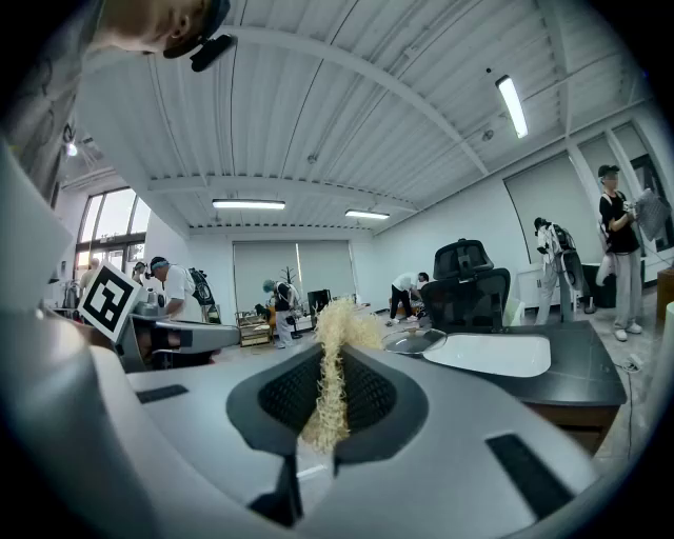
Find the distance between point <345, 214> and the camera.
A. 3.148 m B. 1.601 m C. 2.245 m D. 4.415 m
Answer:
A
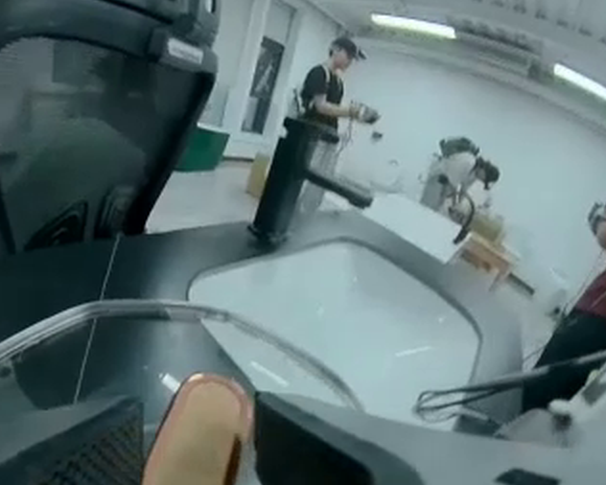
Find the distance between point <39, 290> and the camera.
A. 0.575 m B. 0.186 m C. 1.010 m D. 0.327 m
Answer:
B
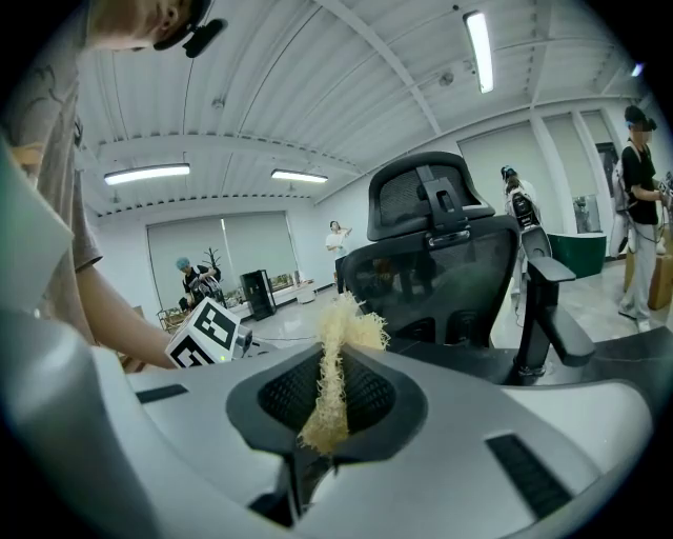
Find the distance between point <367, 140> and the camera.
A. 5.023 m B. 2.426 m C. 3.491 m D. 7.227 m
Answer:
B
